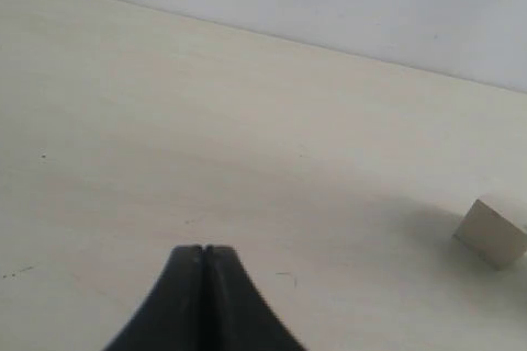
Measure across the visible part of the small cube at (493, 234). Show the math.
True size ≈ 5.0 cm
Edges: (479, 254), (520, 201)
Size in the image = √((520 − 479)² + (254 − 201)²) = 67 px
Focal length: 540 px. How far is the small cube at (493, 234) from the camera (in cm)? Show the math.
Depth = focal length × true size ÷ size in the image = 540 × 5.0 ÷ 67 = 40.3 cm
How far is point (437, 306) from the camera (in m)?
0.363
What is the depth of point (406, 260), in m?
0.392
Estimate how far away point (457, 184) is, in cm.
48.1
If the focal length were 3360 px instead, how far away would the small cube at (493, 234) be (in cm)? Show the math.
Depth = focal length × true size ÷ size in the image = 3360 × 5.0 ÷ 67 = 250.7 cm
